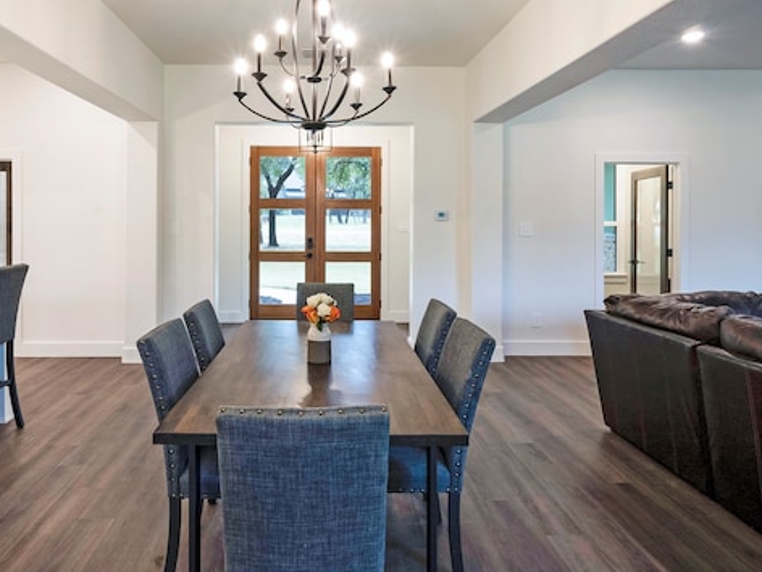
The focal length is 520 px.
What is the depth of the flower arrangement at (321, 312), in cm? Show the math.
Endpoints: (307, 321), (337, 301)
Real span ≈ 15.6 cm
Apparent span = √((337 - 307)² + (321 - 301)²) = 36 px
Depth = focal length · real span / apparent span = 520 · 15.6 / 36 = 225.3 cm
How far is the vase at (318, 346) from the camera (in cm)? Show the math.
Endpoints: (314, 323), (313, 365)
Real span ≈ 18.0 cm
Apparent span = √((314 - 313)² + (365 - 323)²) = 42 px
Depth = focal length · real span / apparent span = 520 · 18.0 / 42 = 222.9 cm
